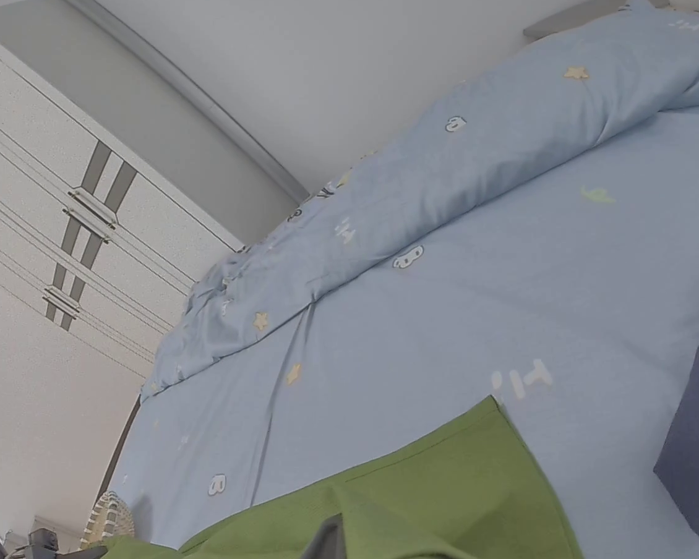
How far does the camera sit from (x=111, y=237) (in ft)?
3.82

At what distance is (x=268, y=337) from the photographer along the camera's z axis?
0.57 m

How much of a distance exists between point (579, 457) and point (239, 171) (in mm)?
1463

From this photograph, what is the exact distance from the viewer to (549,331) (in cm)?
23.3

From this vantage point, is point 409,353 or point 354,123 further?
point 354,123

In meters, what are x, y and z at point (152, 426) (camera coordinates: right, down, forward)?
(-0.565, 0.390, 0.749)

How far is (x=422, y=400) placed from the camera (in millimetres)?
268

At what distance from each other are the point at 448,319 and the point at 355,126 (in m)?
1.27

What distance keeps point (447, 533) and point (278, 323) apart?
462 mm

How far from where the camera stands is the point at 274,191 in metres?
1.49

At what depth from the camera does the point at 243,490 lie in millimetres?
333

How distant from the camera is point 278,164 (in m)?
1.49

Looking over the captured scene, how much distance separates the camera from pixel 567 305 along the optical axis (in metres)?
0.24

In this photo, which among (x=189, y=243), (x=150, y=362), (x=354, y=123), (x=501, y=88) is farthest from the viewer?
(x=150, y=362)

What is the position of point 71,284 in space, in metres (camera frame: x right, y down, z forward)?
(-1.449, -0.047, 1.367)

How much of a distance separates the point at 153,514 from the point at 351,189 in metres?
0.70

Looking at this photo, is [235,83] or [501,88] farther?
[235,83]

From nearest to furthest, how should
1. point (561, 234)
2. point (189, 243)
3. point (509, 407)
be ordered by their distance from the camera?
point (509, 407), point (561, 234), point (189, 243)

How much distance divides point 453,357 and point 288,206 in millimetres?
1357

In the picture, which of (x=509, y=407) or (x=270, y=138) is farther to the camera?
(x=270, y=138)

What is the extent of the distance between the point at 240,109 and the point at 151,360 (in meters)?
1.53

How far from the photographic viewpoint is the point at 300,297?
54.9 centimetres

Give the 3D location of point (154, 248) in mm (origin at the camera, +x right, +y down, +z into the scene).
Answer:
(-783, -154, 1199)
